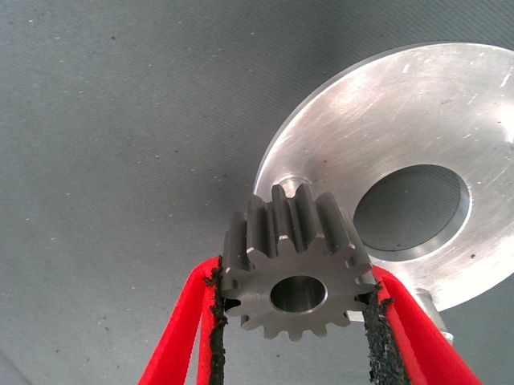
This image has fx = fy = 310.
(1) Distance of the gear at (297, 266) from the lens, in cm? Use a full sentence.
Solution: The camera sees the gear at (297, 266) at a depth of 7.9 cm.
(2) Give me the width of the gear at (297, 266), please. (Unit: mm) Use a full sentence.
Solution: The real width of the gear at (297, 266) is roughly 38 mm.
